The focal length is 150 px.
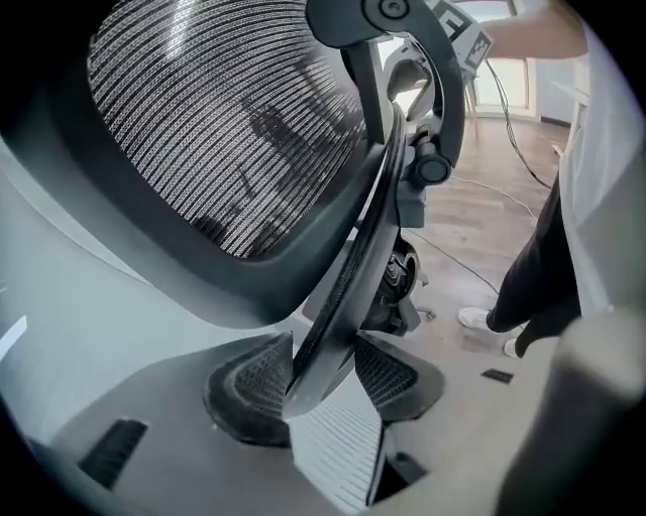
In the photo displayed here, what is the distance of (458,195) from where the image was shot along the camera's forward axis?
98.0 cm

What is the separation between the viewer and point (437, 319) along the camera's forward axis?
755 millimetres

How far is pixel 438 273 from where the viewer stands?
86.9 cm

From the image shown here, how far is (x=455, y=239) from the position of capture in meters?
0.88

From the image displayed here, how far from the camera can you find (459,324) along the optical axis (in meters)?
0.67
